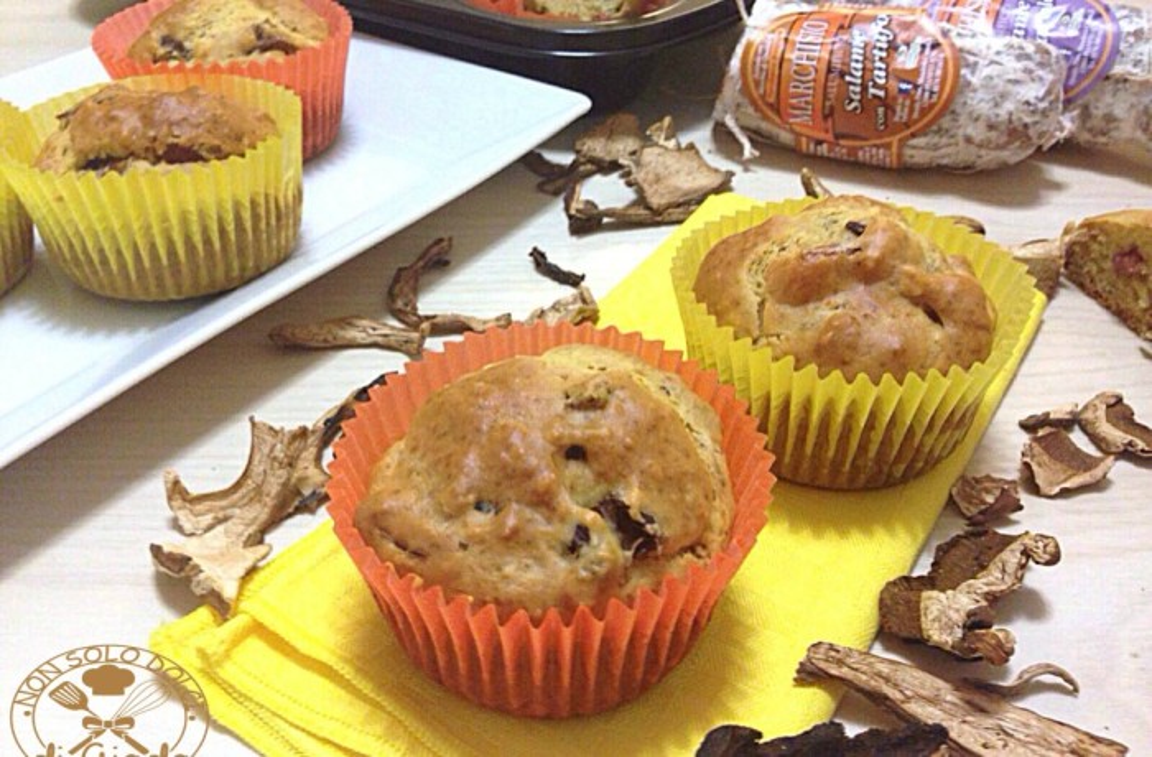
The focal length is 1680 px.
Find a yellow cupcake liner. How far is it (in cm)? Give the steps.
Location: (859, 405)
Opposite edges: (685, 339), (984, 389)
Apparent size = √((984 - 685)² + (389 - 339)²) = 303 px
Real size ≈ 5.8 cm
Depth = focal length × real size / apparent size = 1680 × 5.8 / 303 = 32.2 cm
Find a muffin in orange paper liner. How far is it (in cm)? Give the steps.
Location: (555, 634)
Opposite edges: (331, 469), (706, 617)
Apparent size = √((706 - 331)² + (617 - 469)²) = 403 px
Real size ≈ 6.6 cm
Depth = focal length × real size / apparent size = 1680 × 6.6 / 403 = 27.5 cm
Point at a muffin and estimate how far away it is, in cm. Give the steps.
Location: (548, 512)
Opposite edges: (338, 532), (769, 489)
Apparent size = √((769 - 338)² + (532 - 489)²) = 433 px
Real size ≈ 7.2 cm
Depth = focal length × real size / apparent size = 1680 × 7.2 / 433 = 27.9 cm
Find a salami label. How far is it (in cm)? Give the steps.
Location: (851, 79)
Opposite edges: (741, 76), (956, 81)
Apparent size = √((956 - 741)² + (81 - 76)²) = 215 px
Real size ≈ 5.6 cm
Depth = focal length × real size / apparent size = 1680 × 5.6 / 215 = 43.8 cm
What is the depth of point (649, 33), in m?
0.451
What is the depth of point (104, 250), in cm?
35.8
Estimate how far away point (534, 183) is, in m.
0.447
